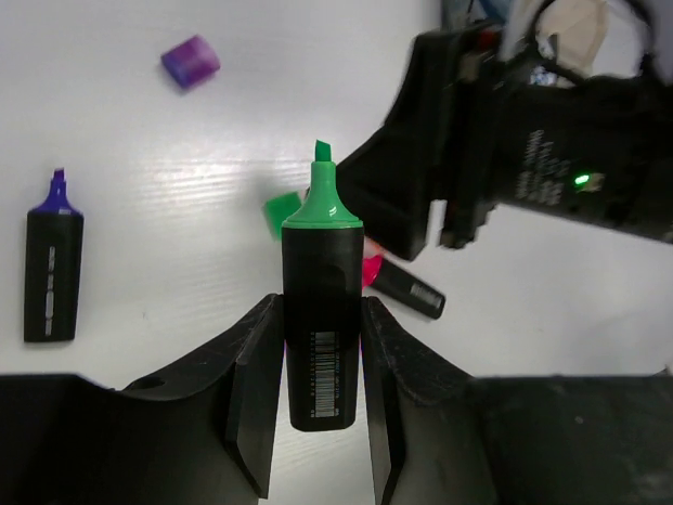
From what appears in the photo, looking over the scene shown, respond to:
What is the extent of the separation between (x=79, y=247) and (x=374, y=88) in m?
0.26

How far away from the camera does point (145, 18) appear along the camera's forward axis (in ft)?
0.95

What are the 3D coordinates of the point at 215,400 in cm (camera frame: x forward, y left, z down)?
(4.2, 1.2, 1.5)

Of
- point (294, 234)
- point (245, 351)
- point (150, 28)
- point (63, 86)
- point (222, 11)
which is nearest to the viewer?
point (245, 351)

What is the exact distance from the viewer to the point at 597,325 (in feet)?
1.50

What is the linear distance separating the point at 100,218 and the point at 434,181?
0.661 ft

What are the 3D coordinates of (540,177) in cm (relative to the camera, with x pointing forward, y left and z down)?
(17.1, -8.3, -3.1)

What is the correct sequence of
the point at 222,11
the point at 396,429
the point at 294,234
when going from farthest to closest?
the point at 222,11, the point at 294,234, the point at 396,429

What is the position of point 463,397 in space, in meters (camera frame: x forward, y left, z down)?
(0.033, -0.010, 0.011)

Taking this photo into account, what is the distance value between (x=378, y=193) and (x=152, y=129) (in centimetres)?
16.8

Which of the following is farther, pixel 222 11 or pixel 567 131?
pixel 222 11

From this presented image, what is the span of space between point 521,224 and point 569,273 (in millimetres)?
82

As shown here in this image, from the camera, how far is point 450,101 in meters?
0.16

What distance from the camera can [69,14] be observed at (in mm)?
269

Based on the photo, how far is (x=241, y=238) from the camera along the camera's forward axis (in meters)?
0.30

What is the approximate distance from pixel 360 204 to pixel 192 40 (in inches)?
7.01

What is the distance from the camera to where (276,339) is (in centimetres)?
10.0

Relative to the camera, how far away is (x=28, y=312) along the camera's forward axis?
0.23 meters

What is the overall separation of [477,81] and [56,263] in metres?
0.23

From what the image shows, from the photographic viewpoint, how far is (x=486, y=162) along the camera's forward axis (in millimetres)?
173

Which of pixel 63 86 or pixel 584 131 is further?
pixel 63 86

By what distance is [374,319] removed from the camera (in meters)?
0.12
